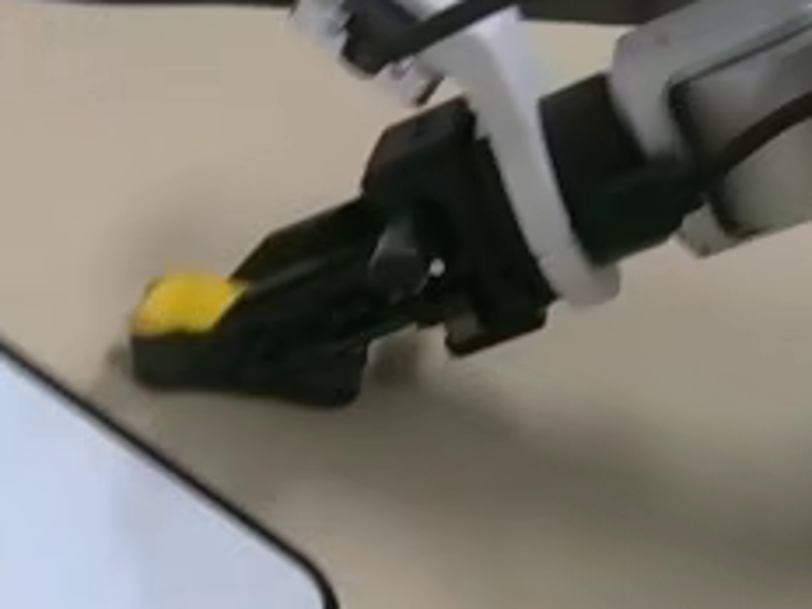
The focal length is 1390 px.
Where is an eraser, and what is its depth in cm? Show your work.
Location: (190, 313)
Edge pixels: (132, 323), (364, 354)
Apparent span = sqrt((364 - 132)^2 + (354 - 323)^2) = 234 px
True span ≈ 7.1 cm
Depth = focal length * true span / apparent span = 1390 * 7.1 / 234 = 42.2 cm
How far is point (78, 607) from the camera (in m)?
0.281
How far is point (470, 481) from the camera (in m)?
0.390
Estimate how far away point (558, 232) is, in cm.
35.3
